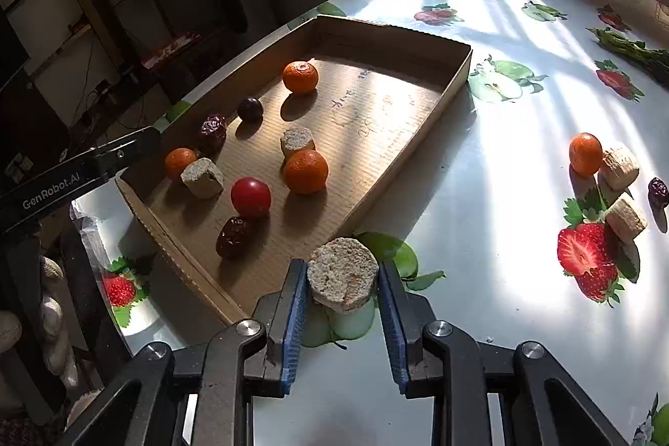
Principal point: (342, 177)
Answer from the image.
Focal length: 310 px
[request] The camera defines the axes x right, y down, z forward. What's the position of the dark date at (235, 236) relative to it in cm?
[reply] -7.1, 3.3, 20.3
